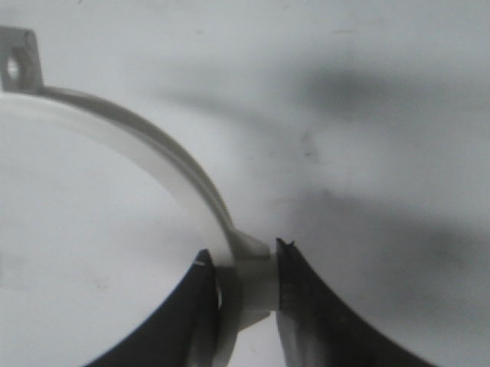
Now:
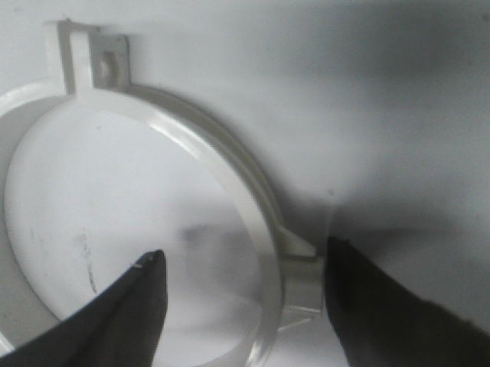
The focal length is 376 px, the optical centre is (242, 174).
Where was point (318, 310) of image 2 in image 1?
moved
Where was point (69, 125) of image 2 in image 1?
out of view
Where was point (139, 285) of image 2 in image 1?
on the gripper
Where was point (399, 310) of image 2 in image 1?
on the gripper
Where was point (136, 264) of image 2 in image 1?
on the gripper
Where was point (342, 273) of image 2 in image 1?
on the gripper
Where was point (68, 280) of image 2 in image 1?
out of view
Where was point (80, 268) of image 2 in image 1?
out of view
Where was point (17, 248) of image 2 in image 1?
out of view
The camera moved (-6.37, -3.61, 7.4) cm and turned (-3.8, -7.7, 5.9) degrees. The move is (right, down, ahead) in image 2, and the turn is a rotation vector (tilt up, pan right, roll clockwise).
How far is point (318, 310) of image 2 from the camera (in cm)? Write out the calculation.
Match in image 1: it moved, so can't triangulate
Estimated depth ≈ 11.4 cm
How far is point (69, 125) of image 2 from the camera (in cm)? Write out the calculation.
Match in image 1: out of view, so can't triangulate
Estimated depth ≈ 13.3 cm
